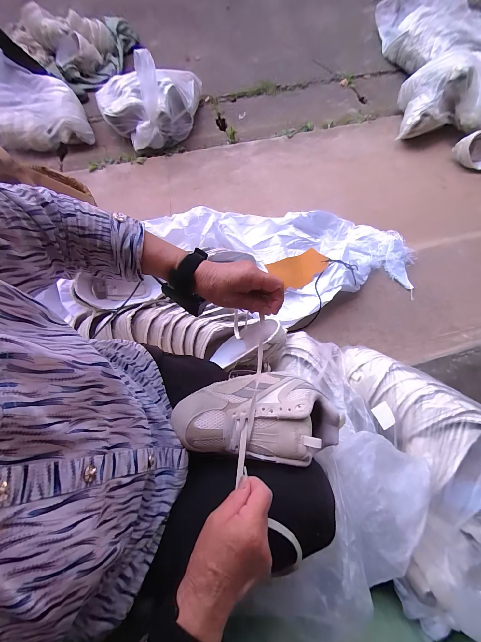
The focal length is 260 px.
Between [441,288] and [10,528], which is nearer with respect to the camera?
[10,528]

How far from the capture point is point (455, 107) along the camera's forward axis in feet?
3.804

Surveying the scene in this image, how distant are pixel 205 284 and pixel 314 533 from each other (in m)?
0.346

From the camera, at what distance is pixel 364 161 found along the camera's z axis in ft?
3.819

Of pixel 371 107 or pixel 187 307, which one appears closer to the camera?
pixel 187 307

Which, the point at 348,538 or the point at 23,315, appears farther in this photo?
the point at 348,538

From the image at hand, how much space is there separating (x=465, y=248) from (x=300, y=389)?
104.8cm

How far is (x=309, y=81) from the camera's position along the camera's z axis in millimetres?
1468

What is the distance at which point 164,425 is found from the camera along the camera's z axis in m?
0.347

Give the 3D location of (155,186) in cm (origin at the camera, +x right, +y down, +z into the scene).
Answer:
(-37.4, -59.4, 114.0)

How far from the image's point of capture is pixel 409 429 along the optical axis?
22.43 inches

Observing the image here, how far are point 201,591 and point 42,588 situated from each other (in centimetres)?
13.3

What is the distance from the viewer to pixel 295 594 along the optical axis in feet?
1.216

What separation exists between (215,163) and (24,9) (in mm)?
1392

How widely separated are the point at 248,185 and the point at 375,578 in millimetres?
1213

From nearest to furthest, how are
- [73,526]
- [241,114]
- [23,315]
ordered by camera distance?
[73,526], [23,315], [241,114]

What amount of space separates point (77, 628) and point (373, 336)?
34.55 inches

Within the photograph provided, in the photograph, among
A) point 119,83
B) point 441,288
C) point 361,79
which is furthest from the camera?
point 361,79

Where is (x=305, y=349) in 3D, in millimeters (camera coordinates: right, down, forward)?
(177, 77, 708)

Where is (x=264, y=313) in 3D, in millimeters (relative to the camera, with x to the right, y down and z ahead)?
(33, -11, 362)

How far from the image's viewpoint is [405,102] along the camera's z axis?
4.219ft

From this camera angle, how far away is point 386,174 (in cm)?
110.0

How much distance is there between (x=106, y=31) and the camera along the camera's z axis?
1379 mm
